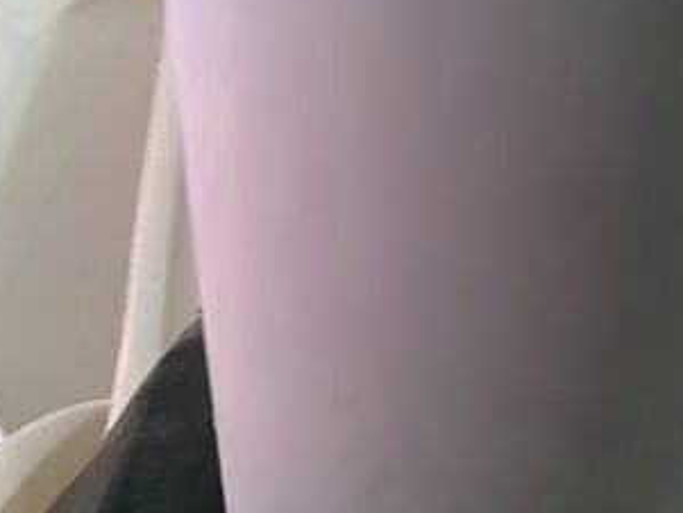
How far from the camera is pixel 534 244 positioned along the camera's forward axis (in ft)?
0.152

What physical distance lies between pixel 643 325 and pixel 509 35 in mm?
17

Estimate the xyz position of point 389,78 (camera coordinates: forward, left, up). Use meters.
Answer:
(0.045, -0.002, 0.009)

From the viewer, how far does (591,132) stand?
43mm

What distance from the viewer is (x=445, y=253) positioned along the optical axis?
0.157ft

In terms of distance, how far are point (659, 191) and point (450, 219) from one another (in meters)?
0.010

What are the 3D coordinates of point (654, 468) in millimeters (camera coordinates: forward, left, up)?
(53, -18, -12)

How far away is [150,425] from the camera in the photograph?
6.7 cm

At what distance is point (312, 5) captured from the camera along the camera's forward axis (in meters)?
0.045

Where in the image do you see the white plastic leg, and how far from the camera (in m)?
(566, 219), 0.045 m

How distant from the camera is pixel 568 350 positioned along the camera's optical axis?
0.049m

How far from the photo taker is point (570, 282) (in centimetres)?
4.7

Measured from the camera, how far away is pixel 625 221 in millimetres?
45
